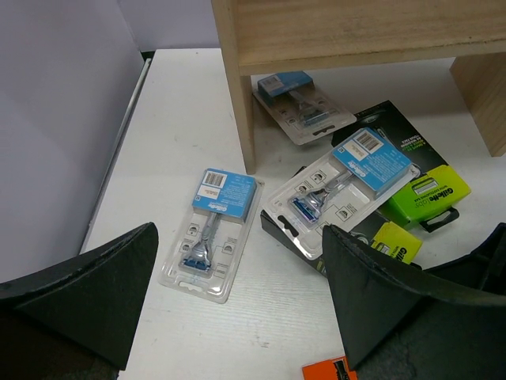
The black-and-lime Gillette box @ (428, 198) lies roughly 0.35 m from the fingertips.
